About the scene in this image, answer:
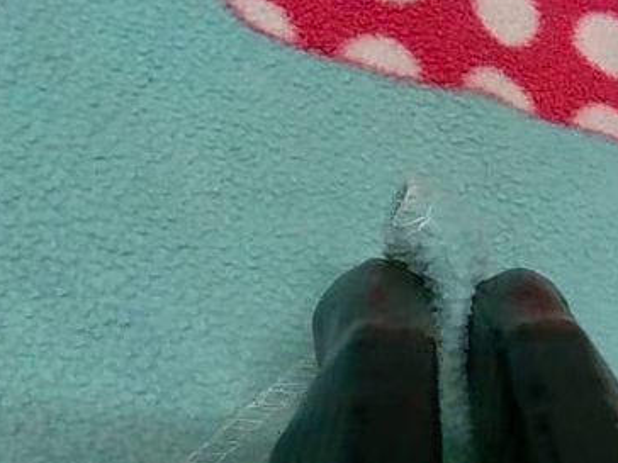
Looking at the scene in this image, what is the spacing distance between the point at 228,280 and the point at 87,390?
0.027 metres

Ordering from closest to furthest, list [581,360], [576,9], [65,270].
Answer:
[581,360], [65,270], [576,9]

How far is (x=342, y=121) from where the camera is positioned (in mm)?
135

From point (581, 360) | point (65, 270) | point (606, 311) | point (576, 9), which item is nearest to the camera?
point (581, 360)

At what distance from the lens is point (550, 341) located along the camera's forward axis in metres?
0.072

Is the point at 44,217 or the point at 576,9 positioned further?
the point at 576,9

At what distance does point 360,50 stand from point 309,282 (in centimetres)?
5.3

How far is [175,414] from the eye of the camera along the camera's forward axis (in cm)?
10.6

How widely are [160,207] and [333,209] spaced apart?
0.030m

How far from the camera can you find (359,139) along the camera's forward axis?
0.134 meters

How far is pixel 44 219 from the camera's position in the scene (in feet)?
0.375

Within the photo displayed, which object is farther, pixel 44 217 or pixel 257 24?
pixel 257 24

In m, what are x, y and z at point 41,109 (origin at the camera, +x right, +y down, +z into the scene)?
(-0.044, -0.020, 0.122)

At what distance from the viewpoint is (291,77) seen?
0.137 meters

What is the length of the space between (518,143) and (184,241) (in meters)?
0.073

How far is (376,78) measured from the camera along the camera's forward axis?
14.2cm

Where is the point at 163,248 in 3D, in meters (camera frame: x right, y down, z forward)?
(-0.023, 0.003, 0.116)

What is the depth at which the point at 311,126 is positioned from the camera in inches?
5.24

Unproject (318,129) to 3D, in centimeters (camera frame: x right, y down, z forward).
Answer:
(0.2, -1.9, 13.3)

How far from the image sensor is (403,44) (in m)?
0.147

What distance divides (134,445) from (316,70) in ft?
0.254

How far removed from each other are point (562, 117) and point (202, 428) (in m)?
0.102

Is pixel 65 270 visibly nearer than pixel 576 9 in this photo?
Yes
